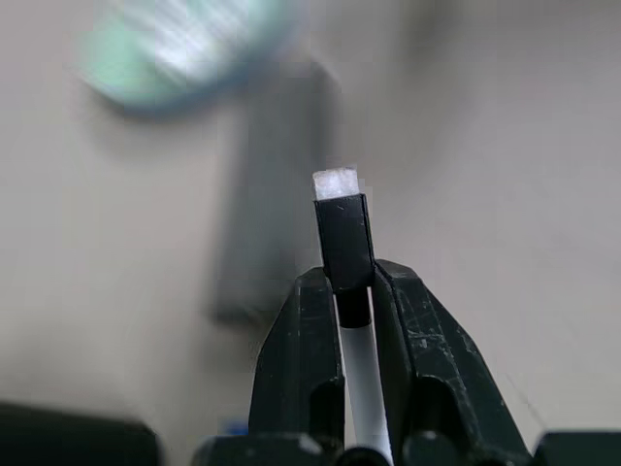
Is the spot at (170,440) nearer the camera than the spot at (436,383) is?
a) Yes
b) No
b)
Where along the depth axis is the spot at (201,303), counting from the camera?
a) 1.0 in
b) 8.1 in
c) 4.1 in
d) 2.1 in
b)
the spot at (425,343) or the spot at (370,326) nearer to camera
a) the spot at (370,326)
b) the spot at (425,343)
b)
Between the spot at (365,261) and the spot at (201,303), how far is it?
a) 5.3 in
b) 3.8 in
a)
